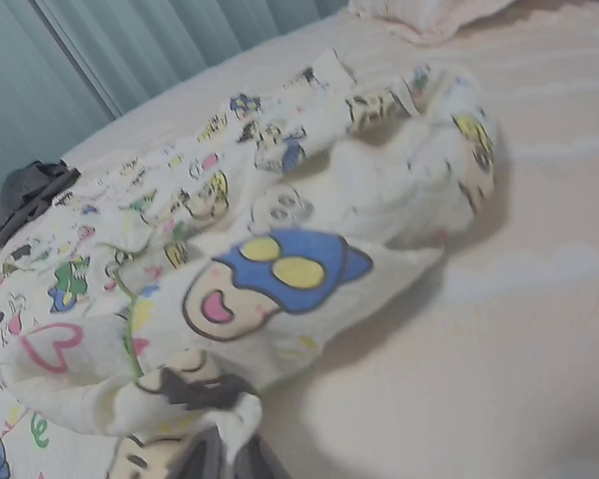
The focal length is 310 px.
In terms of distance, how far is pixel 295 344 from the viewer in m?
0.10

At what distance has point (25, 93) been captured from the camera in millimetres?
1360

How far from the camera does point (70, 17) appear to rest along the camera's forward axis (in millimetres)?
1155

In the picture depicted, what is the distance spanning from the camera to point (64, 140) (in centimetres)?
160.7

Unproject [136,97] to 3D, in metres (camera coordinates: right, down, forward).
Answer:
(-0.867, -0.825, 1.497)

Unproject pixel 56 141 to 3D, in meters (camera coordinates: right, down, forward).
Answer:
(-1.570, -0.710, 1.610)

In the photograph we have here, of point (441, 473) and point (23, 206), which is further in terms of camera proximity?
point (23, 206)

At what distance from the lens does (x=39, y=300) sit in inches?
7.73

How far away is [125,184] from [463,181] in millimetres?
381

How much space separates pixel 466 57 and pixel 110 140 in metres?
0.92

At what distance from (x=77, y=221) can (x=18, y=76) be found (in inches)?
77.50

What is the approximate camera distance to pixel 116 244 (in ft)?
0.71

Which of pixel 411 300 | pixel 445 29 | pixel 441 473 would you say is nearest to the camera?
pixel 441 473

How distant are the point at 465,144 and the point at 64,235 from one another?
42.3 centimetres

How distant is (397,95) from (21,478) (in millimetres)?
310

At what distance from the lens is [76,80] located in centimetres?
138.2

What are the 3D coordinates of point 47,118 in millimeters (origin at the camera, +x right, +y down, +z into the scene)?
(-1557, -842, 1498)

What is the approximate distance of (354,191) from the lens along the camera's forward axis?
168 millimetres

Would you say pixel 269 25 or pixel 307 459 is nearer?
pixel 307 459

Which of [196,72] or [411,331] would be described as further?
[196,72]

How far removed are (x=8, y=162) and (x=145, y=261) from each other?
262.2 cm

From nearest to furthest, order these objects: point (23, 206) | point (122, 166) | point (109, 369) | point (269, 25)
point (109, 369)
point (122, 166)
point (23, 206)
point (269, 25)

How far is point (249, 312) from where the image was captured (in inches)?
3.64
